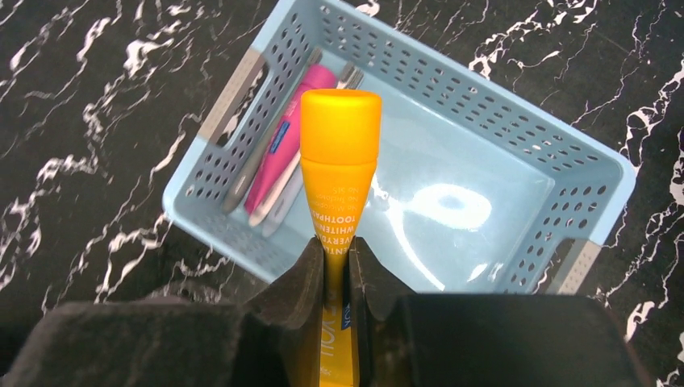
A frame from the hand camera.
(1) Which one is closer up, the point at 16,101 or the point at 506,121? Answer in JSON.
Solution: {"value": "point at 506,121"}
(2) From the viewpoint of this shot, is the point at 453,96 under 0.2 metres away? Answer in JSON.
Solution: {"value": false}
(3) Determine whether the point at 540,213 is positioned at a distance of less than 0.1 metres from the camera. Answer in JSON.
Solution: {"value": false}
(4) What depth would a depth sensor at the camera report for the point at 68,202? I need it in meters. Answer in JSON.
Solution: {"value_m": 0.357}
(5) Please report the distance between the lens and the point at 131,39. I need it in meters. Answer in JSON.
Solution: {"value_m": 0.362}
(6) Depth of the point at 126,262 from the viewer? I need it in meters. Answer in JSON.
Solution: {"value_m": 0.350}
(7) Give the 3D distance separating the point at 68,202 and the point at 131,39. I need it in meters. Answer in JSON.
Solution: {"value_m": 0.182}
